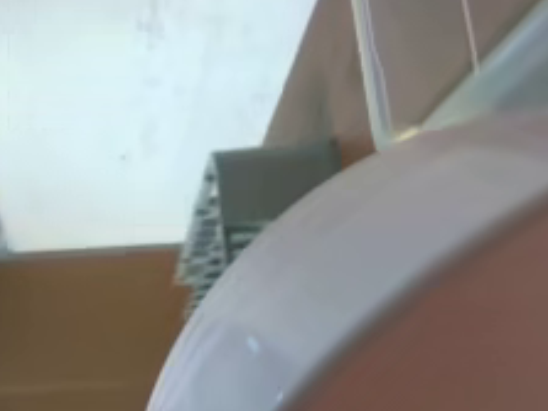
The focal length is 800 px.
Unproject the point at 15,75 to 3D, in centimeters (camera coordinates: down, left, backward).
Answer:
(-12.8, 25.0, -75.3)

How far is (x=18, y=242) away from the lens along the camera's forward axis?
4.010ft

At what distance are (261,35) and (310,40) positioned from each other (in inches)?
1.81

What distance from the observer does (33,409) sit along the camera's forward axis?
1.187 m

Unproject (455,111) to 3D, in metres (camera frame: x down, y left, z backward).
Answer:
(-0.048, -0.091, -0.444)

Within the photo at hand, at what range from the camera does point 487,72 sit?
1.328 feet

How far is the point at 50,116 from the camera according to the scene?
2.749 feet

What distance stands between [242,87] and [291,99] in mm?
54

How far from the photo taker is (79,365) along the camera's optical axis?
1218mm

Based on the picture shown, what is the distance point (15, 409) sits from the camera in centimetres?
118.3

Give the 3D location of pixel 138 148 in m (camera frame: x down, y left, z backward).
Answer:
(-0.067, 0.162, -0.946)

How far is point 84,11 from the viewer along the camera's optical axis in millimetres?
668

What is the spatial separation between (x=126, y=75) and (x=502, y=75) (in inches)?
18.44

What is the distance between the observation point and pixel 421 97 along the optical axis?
0.494 meters

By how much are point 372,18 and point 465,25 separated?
0.143 meters

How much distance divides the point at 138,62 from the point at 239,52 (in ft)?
0.312

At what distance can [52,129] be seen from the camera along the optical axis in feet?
2.856
